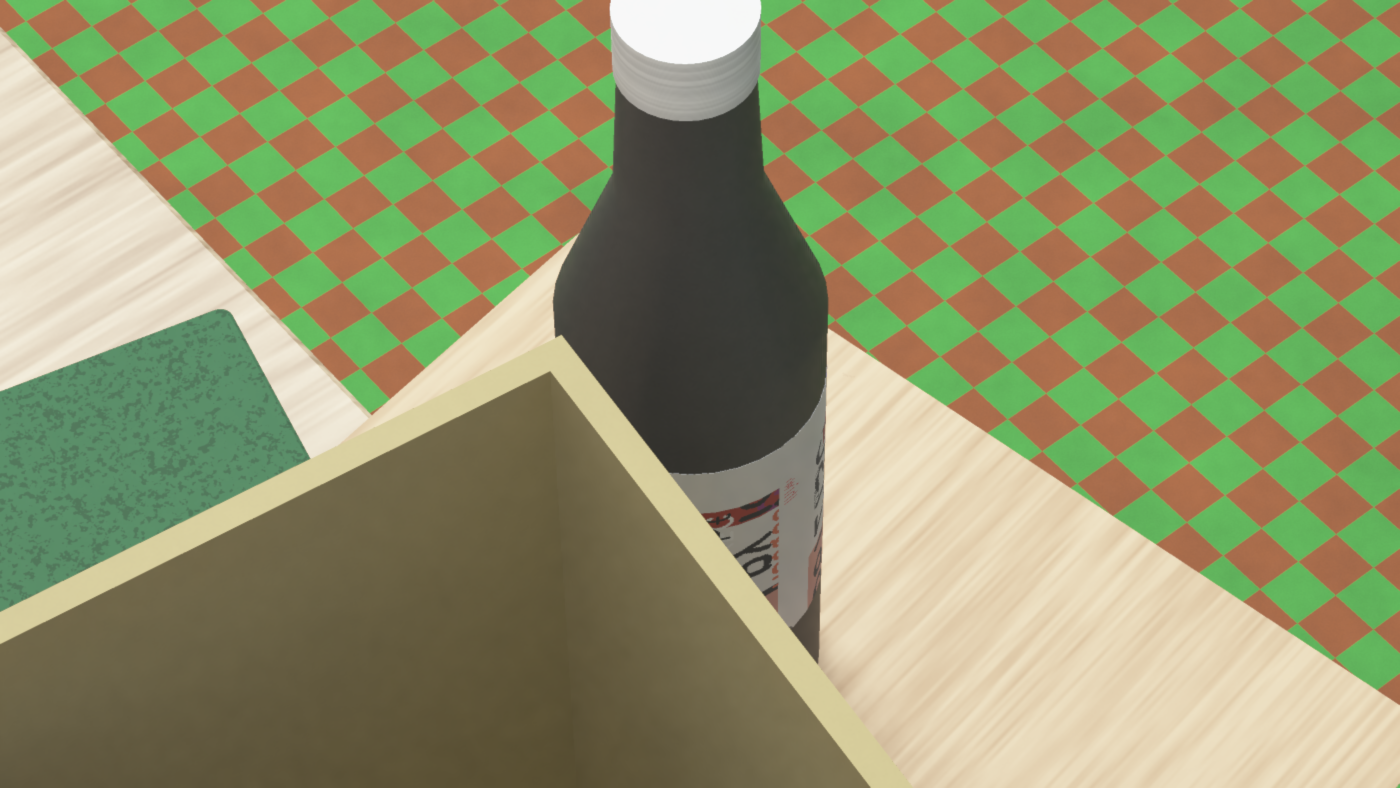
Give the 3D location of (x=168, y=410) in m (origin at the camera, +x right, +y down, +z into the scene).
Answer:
(-0.130, 0.004, 0.967)

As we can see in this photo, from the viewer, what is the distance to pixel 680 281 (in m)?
0.825

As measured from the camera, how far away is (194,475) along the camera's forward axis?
0.955 m

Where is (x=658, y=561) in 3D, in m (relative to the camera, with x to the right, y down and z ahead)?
(-0.008, 0.034, 0.801)

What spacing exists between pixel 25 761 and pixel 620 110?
7.03 inches

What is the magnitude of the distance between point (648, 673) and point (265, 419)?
164 millimetres

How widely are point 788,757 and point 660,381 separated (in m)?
0.096

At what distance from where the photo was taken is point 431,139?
202.6 cm

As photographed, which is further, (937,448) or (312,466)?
(937,448)

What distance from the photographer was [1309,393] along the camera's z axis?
1922 mm

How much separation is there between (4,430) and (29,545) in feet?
0.117

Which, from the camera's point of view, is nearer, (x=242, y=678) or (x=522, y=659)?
(x=242, y=678)

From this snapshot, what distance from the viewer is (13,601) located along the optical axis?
93.4 cm

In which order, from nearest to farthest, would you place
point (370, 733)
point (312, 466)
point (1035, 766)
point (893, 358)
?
point (312, 466), point (370, 733), point (1035, 766), point (893, 358)

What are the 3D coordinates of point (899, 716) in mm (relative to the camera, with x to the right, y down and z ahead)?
(48, 78, 958)

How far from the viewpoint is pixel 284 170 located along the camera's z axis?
2.014 m

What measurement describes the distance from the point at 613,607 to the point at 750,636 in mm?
78

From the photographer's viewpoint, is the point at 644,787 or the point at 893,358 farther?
the point at 893,358

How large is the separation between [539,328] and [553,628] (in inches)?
6.58

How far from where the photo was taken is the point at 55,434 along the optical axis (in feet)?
3.160

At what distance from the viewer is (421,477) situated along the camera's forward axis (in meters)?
0.810

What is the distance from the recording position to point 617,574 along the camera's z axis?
831mm

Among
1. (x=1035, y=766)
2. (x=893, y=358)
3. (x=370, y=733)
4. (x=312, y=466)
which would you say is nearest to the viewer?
(x=312, y=466)
